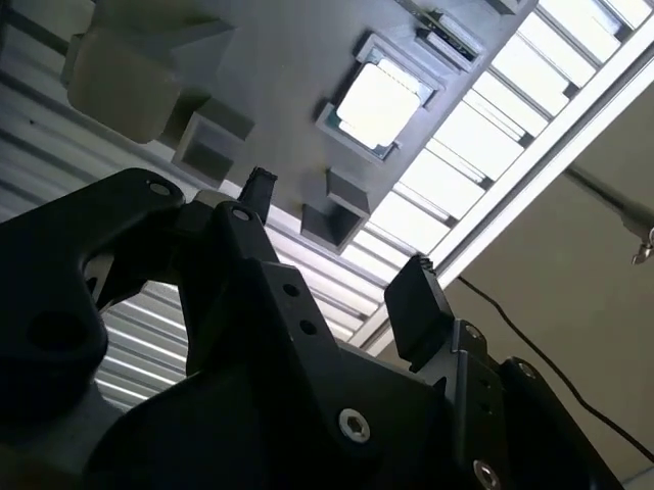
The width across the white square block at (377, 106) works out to 0.043 m.
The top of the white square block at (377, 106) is 0.019 m above the table.
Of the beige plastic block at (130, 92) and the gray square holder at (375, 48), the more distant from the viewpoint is the gray square holder.
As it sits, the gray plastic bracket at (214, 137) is 0.040 m tall.
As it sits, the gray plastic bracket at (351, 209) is 0.043 m tall.
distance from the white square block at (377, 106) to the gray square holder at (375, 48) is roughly 0.033 m
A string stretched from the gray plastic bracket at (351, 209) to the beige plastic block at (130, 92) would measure 0.160 m.
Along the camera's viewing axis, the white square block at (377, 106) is 0.253 m out.
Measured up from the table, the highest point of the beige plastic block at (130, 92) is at 0.138 m.
